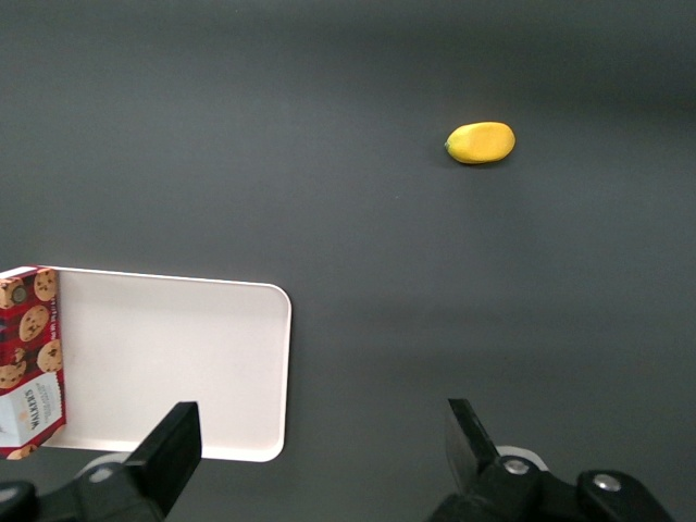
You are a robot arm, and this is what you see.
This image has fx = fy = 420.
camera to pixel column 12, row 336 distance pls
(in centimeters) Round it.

about 47 centimeters

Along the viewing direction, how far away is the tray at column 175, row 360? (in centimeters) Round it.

about 56 centimeters

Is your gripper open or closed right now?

It is open

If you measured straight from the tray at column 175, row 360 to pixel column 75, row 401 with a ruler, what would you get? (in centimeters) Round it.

about 15 centimeters

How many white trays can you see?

Just one

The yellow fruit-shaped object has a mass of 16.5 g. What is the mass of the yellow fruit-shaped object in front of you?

Its mass is 16.5 g.

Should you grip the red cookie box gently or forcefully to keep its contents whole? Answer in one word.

Gently

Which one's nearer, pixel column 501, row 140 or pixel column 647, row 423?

pixel column 501, row 140

